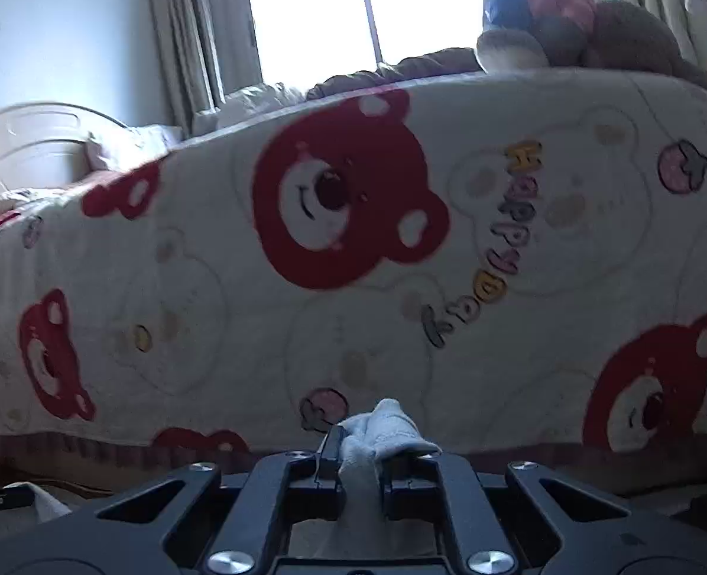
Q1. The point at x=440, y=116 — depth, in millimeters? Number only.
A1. 458

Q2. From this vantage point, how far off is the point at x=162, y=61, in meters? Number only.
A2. 2.281

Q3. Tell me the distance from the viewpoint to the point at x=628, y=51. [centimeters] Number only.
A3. 49.4

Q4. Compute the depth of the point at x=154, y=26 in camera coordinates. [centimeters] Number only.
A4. 220.3

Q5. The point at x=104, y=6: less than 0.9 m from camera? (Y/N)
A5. N.

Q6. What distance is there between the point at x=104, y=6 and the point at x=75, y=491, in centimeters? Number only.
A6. 244.6

